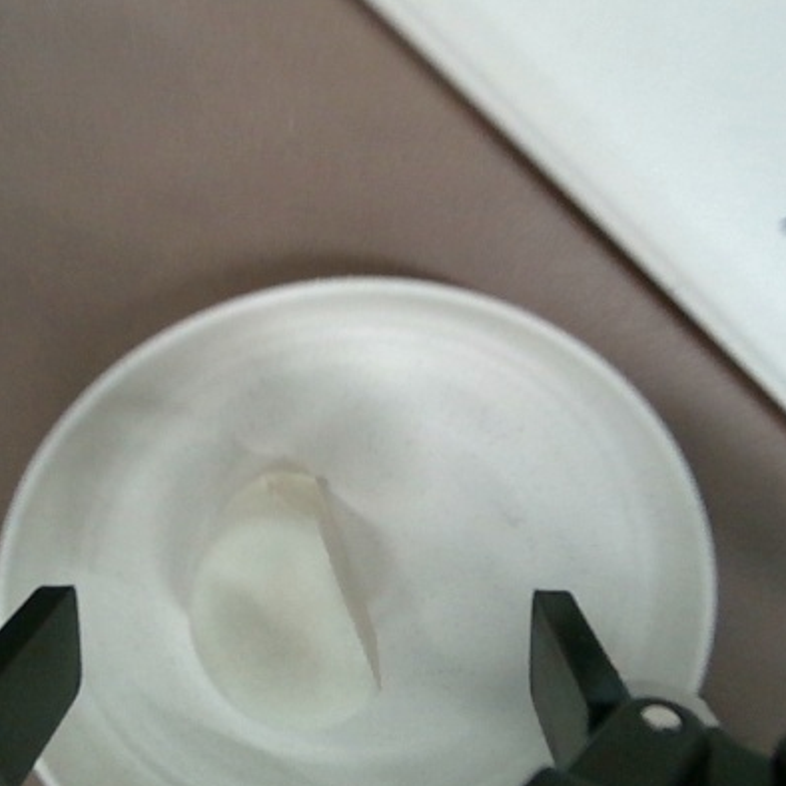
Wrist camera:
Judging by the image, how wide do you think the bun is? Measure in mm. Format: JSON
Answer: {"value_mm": 42}
